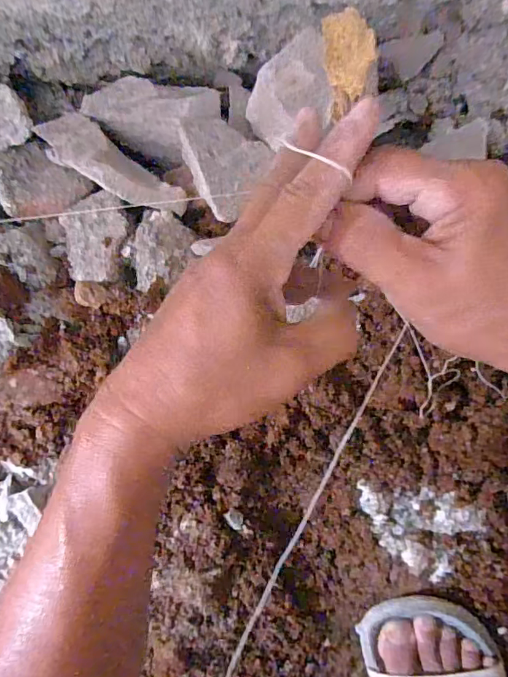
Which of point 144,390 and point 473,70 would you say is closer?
point 144,390

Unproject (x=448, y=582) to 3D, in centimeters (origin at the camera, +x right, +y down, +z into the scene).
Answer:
(17.1, 21.6, 42.4)

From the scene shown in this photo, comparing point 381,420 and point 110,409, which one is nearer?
point 110,409

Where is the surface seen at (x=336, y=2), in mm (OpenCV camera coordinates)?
(67, -272, 391)

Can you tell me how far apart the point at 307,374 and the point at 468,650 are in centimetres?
37.1

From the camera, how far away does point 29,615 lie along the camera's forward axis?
18.3 centimetres

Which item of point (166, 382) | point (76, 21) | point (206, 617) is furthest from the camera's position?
point (206, 617)

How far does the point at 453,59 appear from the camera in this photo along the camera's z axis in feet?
1.442

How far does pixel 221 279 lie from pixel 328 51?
0.104 m

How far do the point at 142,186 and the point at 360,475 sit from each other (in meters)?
0.321

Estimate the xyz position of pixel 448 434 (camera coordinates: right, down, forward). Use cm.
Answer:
(16.2, 8.0, 40.1)

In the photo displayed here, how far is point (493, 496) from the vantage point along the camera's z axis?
16.49 inches

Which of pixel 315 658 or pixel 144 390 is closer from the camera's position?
pixel 144 390

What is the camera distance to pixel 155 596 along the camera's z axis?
0.451 meters

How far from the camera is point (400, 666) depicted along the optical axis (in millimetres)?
409

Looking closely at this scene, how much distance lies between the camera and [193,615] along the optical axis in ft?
1.437

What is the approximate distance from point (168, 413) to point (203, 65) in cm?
40.1

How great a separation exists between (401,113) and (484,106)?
8.0 centimetres

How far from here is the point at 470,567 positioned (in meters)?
0.421

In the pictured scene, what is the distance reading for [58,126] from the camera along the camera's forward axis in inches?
16.96

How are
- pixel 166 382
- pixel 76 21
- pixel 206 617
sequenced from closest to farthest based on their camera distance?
pixel 166 382 → pixel 76 21 → pixel 206 617

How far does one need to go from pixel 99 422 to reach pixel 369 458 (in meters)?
0.293

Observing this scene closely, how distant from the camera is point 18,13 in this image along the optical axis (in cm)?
37.6
